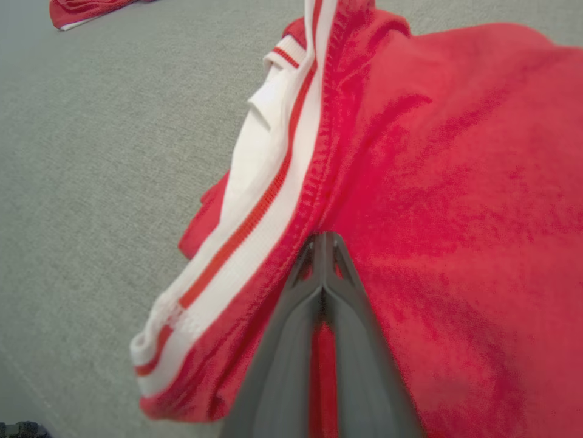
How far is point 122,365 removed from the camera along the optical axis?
0.12 meters

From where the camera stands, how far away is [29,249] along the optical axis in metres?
0.15

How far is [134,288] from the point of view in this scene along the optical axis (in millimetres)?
136

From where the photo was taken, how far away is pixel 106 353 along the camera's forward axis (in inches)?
4.78
